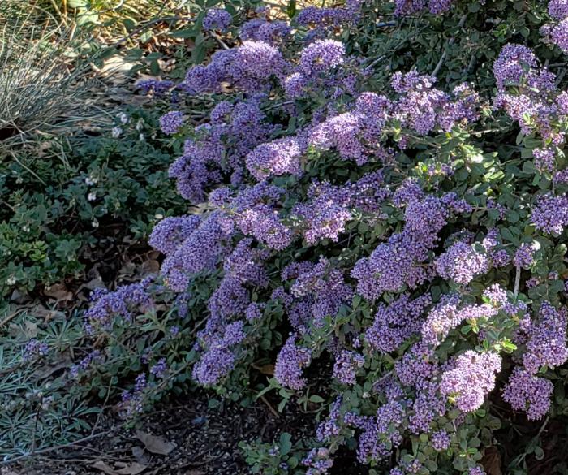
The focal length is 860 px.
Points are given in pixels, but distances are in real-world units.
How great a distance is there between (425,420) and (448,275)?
1.13ft

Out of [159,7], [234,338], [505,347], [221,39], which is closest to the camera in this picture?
[505,347]

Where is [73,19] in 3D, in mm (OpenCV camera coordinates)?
(-1253, -1299, 5145)

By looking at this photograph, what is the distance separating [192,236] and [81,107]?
2.18 m

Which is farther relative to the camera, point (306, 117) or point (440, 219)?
point (306, 117)

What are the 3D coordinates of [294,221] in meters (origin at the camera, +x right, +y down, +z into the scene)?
(0.03, -0.04, 2.34)

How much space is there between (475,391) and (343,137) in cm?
76

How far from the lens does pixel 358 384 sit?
2.38 meters

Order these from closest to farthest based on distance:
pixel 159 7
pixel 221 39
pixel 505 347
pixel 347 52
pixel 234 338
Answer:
1. pixel 505 347
2. pixel 234 338
3. pixel 347 52
4. pixel 221 39
5. pixel 159 7

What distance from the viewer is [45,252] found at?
369 cm

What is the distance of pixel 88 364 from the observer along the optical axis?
3.06 meters

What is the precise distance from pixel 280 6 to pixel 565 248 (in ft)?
6.80

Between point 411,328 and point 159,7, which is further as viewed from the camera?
point 159,7

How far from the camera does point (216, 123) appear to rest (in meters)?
2.94

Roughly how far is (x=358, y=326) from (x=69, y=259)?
5.50 ft

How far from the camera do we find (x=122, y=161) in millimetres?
4027

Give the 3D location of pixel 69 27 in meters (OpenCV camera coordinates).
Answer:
(-1.23, -1.21, 4.96)

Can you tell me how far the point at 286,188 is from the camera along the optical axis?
2723 millimetres

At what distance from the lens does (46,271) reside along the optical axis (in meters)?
3.62

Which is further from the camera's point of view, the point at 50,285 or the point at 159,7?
the point at 159,7

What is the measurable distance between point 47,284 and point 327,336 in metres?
1.71

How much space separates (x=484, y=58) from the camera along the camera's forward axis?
2912mm

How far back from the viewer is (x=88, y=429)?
297 cm
